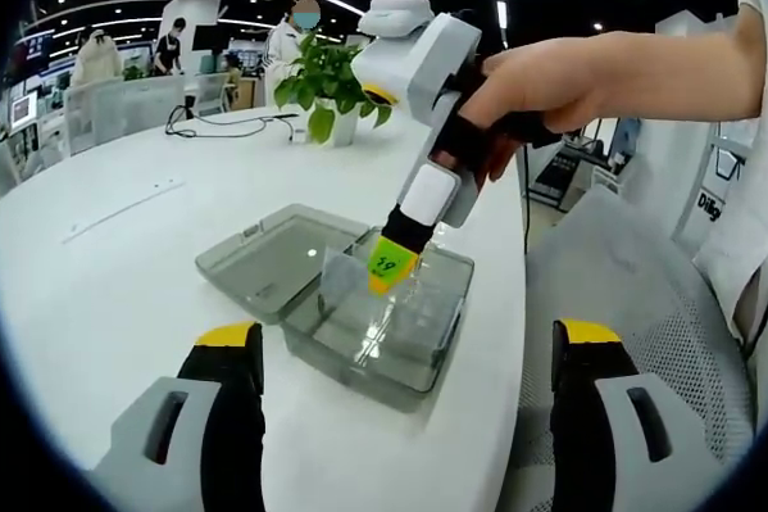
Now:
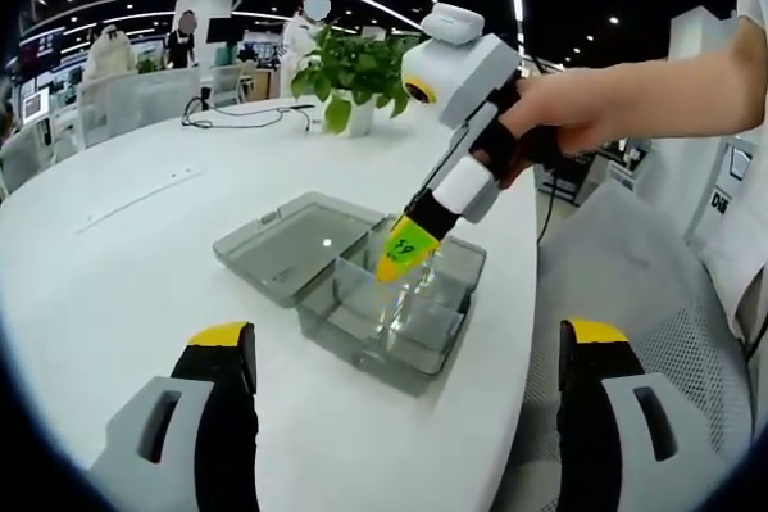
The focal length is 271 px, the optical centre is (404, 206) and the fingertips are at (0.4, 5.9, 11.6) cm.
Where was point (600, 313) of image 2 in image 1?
[592, 316]
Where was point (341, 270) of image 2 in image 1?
[326, 284]
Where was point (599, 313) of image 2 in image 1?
[590, 316]
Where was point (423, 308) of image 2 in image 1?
[411, 322]
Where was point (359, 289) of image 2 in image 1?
[345, 303]
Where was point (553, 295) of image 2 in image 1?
[542, 304]
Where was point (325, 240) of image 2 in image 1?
[310, 251]
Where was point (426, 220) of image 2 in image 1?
[400, 234]
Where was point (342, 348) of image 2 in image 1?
[329, 365]
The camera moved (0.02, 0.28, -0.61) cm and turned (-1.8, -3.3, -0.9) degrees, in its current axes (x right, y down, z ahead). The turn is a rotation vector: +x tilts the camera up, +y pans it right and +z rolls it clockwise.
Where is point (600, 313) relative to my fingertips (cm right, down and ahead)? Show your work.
Match in image 1: (592, 316)
Lens distortion: too large to triangulate
Estimated depth ≈ 19.9 cm
Right of the camera ≈ 19.3 cm
Down from the camera ≈ 10.6 cm
Offset = (right, down, depth) - fingertips = (19.3, 10.6, 19.9) - (0.4, 5.9, 11.6) = (18.9, 4.7, 8.3) cm
Is that point where the fingertips would close? no
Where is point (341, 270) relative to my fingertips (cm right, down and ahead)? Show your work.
Match in image 1: (326, 284)
Lens distortion: small
Corrected for the turn = (326, 284) rotated by (1.8, 3.3, 0.9) degrees = (342, 273)
Disparity in y = 273 - 270 = 3 px, too small to triangulate
Estimated depth ≈ 21.6 cm
Right of the camera ≈ -5.3 cm
Down from the camera ≈ 5.3 cm
Offset = (right, down, depth) - fingertips = (-5.3, 5.3, 21.6) - (0.4, 5.9, 11.6) = (-5.7, -0.6, 10.0) cm
Is that point where the fingertips would close? no
